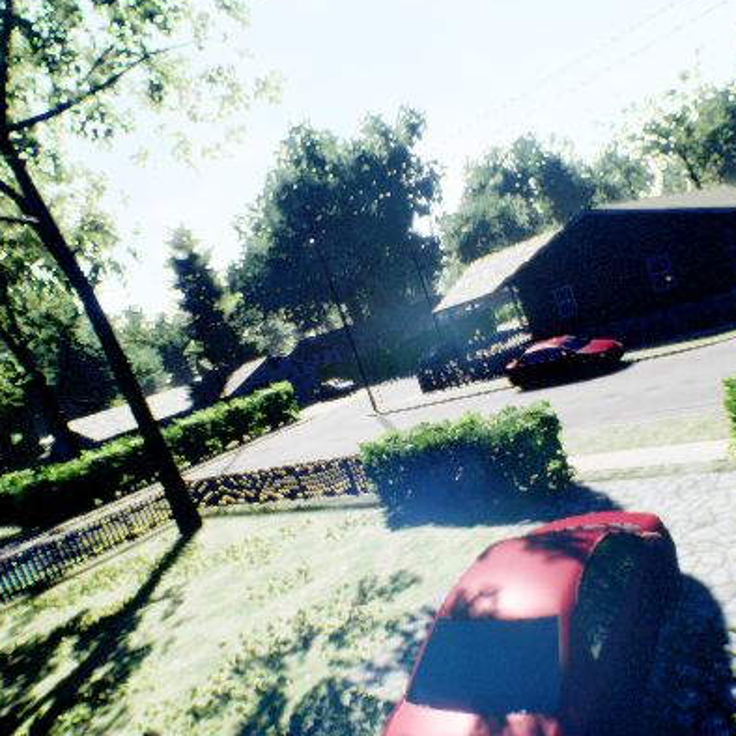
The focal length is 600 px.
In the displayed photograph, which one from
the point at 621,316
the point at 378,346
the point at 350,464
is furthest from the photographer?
the point at 378,346

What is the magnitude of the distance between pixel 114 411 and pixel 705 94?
2859 inches

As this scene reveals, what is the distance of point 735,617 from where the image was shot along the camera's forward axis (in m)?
6.13

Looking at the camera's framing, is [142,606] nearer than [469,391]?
Yes

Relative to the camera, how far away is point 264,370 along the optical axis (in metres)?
59.2

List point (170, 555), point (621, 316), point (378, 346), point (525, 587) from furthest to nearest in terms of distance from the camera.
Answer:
point (378, 346)
point (621, 316)
point (170, 555)
point (525, 587)

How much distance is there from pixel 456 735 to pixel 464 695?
1.13 ft

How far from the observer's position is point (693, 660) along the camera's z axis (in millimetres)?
5741

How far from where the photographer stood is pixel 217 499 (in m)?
23.1

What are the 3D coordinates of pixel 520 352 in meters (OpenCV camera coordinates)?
(7.93, -0.78, 30.22)

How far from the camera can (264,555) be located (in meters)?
14.9

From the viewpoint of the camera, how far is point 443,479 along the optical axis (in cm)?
1351

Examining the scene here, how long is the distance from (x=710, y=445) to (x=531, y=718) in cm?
894

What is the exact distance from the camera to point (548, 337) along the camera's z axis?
104 ft

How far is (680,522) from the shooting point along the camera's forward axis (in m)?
8.73

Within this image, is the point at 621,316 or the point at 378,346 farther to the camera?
the point at 378,346

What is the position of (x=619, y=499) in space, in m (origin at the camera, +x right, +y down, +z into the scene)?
(4.64, 2.43, 10.42)

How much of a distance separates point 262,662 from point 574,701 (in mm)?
6419

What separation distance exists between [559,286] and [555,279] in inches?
17.2

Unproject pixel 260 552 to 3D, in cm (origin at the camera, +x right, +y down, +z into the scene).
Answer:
(-270, 477, 1549)

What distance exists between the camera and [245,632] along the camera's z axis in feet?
35.4

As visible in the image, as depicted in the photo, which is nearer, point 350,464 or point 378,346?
point 350,464

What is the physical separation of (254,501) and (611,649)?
57.6 feet
